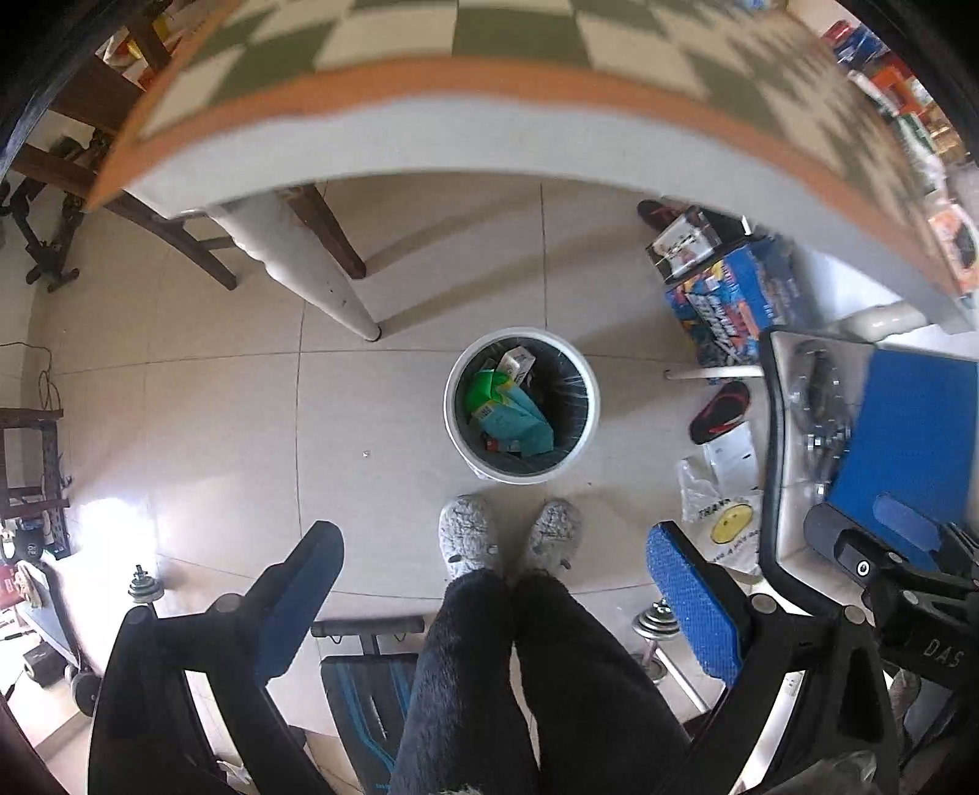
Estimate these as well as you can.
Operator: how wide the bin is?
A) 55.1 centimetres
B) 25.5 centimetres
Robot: B) 25.5 centimetres
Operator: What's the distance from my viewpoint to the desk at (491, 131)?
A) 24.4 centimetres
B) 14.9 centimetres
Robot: B) 14.9 centimetres
